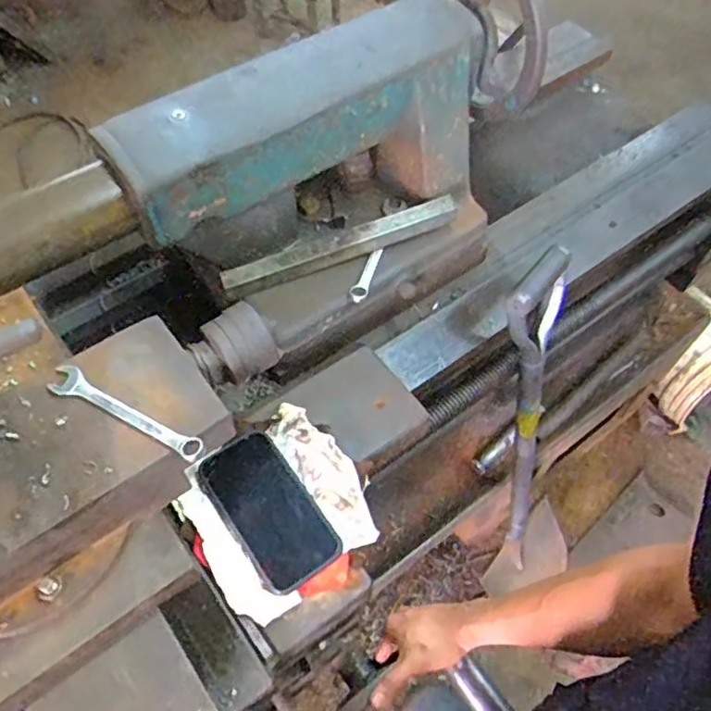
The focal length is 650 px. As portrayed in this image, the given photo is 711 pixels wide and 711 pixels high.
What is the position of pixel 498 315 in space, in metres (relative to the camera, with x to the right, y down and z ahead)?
(0.192, -0.054, 0.874)

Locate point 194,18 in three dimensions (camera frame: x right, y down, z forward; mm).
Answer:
(-618, -1295, 2510)

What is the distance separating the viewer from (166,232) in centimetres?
63.4

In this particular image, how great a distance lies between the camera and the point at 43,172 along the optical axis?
6.802 feet

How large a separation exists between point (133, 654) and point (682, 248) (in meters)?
1.084

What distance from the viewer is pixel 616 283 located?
3.477ft

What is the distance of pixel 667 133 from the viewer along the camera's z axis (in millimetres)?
1138

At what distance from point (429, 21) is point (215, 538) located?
0.596 m

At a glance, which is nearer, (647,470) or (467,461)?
(467,461)

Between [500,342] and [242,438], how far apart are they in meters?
0.398

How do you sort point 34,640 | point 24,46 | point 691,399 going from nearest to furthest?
point 34,640, point 691,399, point 24,46

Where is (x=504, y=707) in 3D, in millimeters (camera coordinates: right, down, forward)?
(159, 377, 697)

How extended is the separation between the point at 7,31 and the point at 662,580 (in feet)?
8.380

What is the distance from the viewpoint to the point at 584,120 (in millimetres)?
1306

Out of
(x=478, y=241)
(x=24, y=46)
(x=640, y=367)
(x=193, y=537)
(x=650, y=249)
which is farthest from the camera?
(x=24, y=46)

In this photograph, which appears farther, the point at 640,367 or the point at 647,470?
the point at 647,470

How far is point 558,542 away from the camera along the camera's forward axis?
58.08 inches

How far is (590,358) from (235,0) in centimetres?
192.3

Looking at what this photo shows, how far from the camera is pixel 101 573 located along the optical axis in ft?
1.882

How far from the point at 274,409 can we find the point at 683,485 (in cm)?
132.5

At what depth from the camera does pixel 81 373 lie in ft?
1.878

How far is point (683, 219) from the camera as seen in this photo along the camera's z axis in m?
1.088

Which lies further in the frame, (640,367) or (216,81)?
(640,367)
